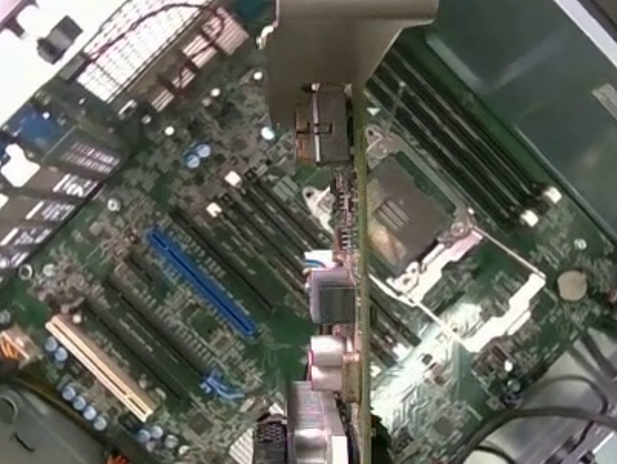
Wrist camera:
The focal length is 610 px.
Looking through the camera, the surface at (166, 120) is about 38.1 centimetres away.
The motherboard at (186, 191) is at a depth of 38.3 centimetres.
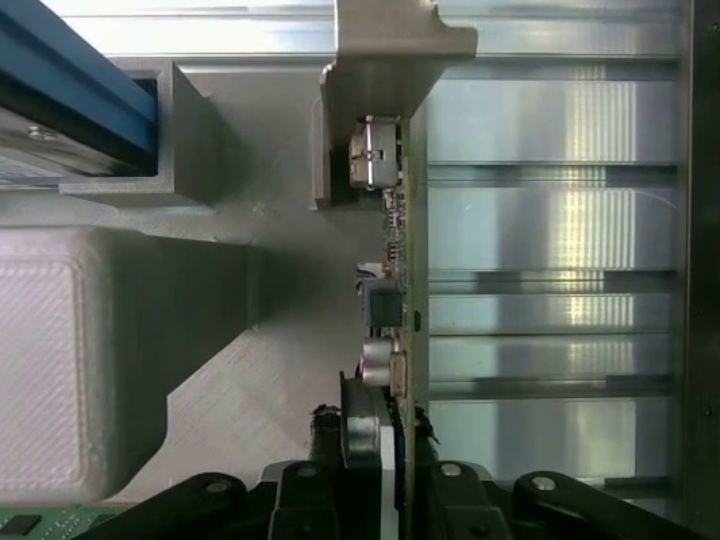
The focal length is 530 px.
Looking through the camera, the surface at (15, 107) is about 9.0 centimetres away.
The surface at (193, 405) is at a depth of 19.1 centimetres.
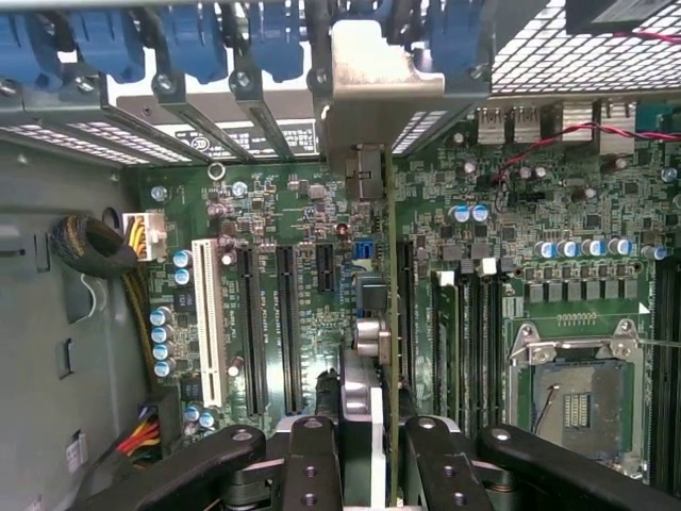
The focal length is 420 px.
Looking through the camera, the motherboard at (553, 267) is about 22.5 centimetres away.
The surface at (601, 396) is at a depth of 23.0 centimetres.
